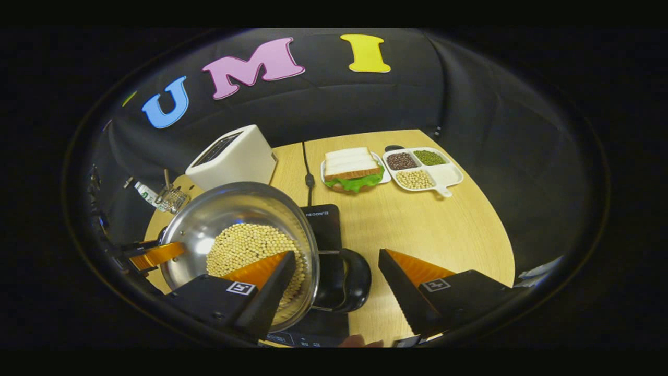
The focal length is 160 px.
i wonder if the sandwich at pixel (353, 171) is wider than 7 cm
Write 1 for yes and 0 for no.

1

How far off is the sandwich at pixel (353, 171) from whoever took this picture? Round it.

27 cm

